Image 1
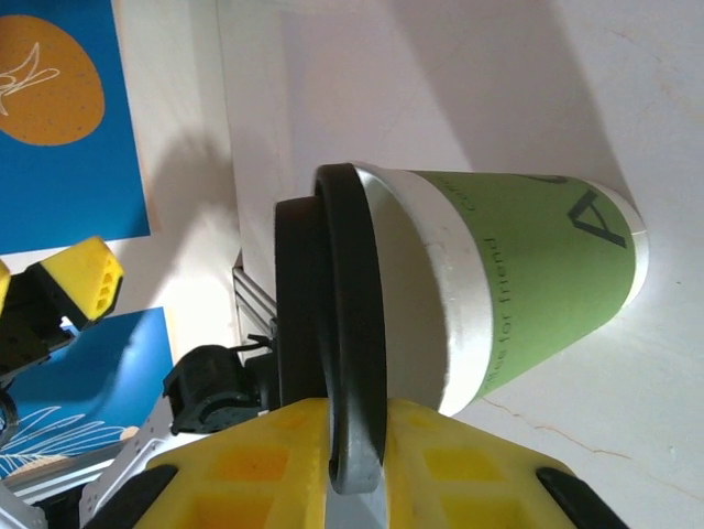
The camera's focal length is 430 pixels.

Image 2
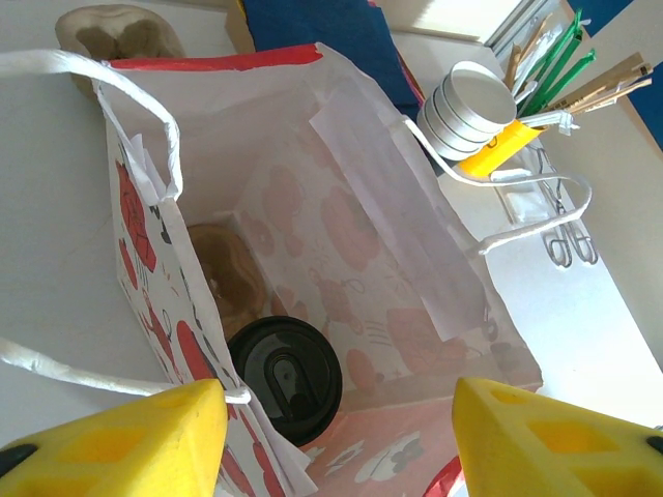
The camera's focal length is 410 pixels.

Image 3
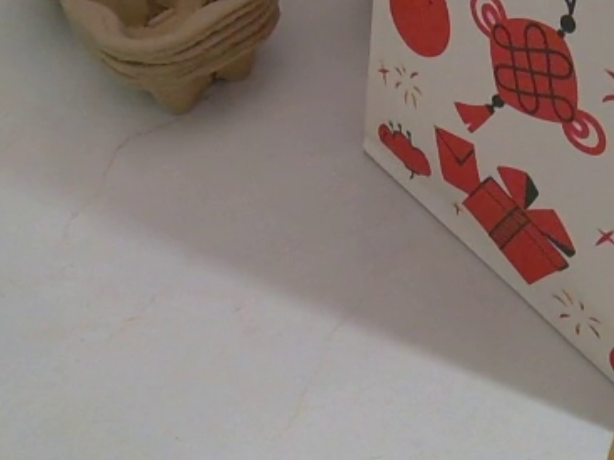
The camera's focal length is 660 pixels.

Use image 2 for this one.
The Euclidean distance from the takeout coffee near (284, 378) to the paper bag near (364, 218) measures 0.124 m.
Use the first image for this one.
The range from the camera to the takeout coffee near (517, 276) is 0.114 m.
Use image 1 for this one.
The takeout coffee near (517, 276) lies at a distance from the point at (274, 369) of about 0.404 m.
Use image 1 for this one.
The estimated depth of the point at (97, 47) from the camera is 0.599 m.
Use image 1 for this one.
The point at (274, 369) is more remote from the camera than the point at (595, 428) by 0.288 m.
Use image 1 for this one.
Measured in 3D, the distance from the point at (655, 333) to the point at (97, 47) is 0.721 m.
